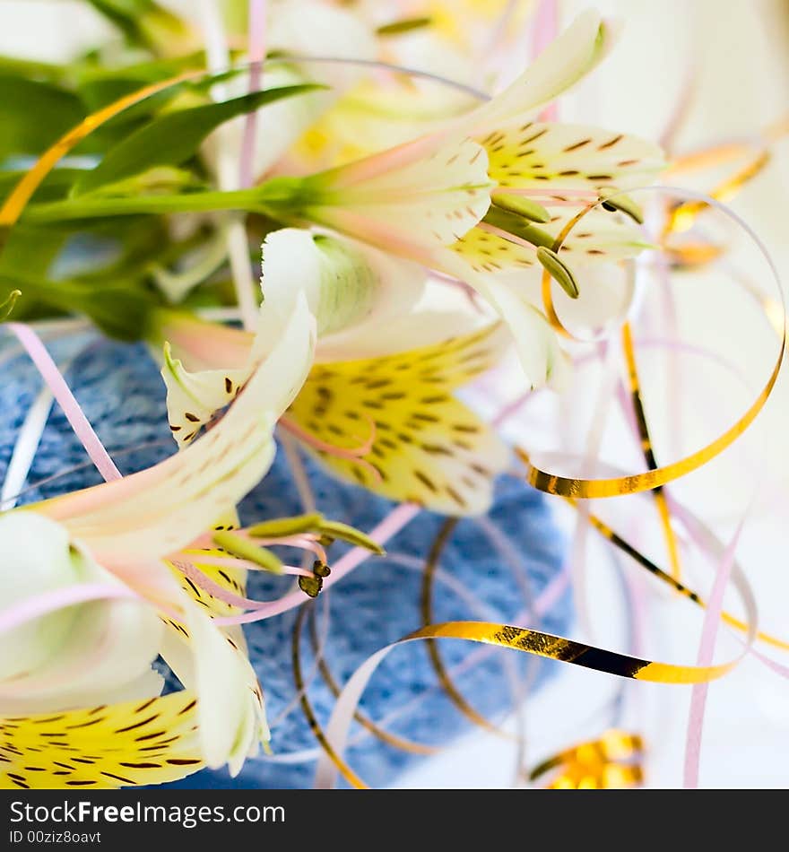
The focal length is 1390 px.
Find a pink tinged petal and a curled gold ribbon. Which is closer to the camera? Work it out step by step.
Pink tinged petal: at (195, 470), depth ≈ 17.4 cm
Curled gold ribbon: at (516, 643), depth ≈ 20.3 cm
Comparison: 17.4 < 20.3
Closer: pink tinged petal
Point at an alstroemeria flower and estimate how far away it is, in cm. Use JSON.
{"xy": [492, 192], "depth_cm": 21.0}
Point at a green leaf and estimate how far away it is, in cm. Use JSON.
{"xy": [177, 137], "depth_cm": 23.3}
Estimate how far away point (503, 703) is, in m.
0.293
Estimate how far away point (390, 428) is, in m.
0.241
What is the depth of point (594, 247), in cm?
21.2
